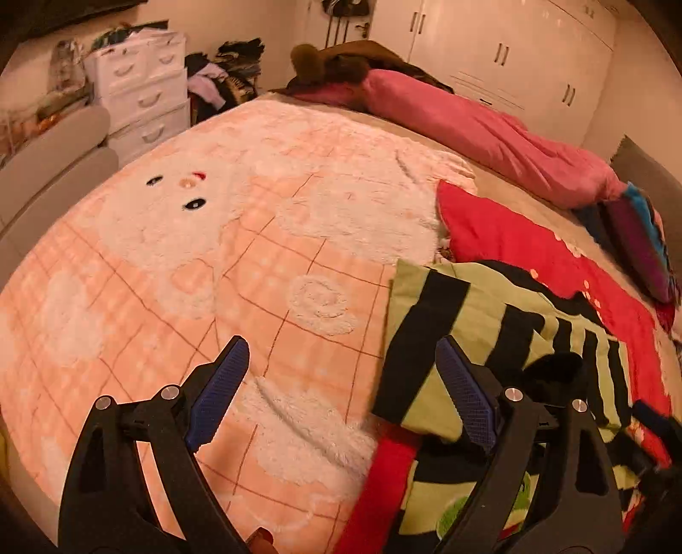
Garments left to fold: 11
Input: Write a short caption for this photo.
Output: Grippers reach over a colorful bed toward a striped piece of clothing.
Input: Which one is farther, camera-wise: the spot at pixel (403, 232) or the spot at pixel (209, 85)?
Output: The spot at pixel (209, 85).
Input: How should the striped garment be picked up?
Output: Pinch a loose edge of the fabric and lift it slowly so it doesn't drag the cloth beneath it.
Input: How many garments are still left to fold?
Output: 11 garments
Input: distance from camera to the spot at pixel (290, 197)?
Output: 35.8 cm.
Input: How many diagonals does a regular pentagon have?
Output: A regular pentagon has five diagonals.
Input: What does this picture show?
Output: It shows a bed with a fluffy patterned blanket and a striped garment on it, seen past black gripper jaws, with white drawers and cabinets in the background.
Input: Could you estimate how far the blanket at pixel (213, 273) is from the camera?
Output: 25.2 cm.
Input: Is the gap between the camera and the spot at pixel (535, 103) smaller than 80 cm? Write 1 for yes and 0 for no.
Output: 0
